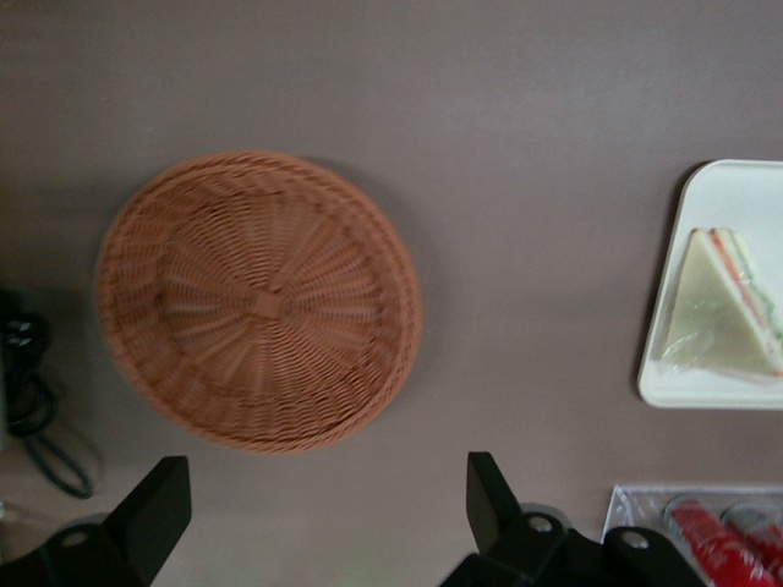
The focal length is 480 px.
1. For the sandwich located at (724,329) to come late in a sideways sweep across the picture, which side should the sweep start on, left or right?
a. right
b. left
b
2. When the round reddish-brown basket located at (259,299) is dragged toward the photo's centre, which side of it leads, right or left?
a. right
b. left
a
